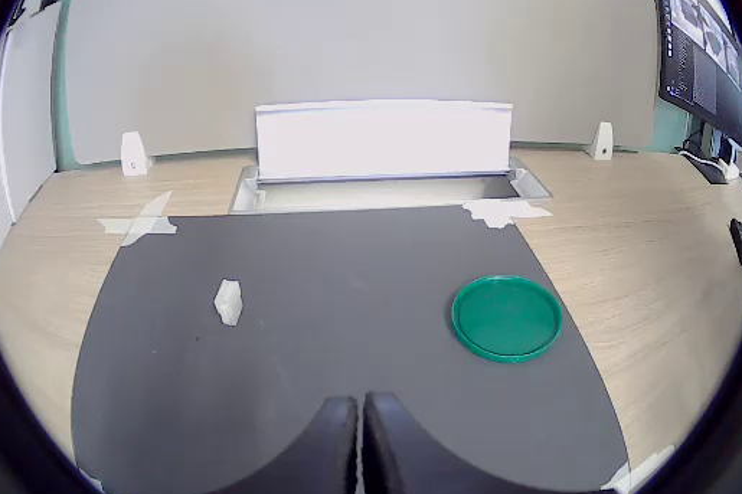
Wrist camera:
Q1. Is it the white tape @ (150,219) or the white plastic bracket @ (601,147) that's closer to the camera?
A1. the white tape

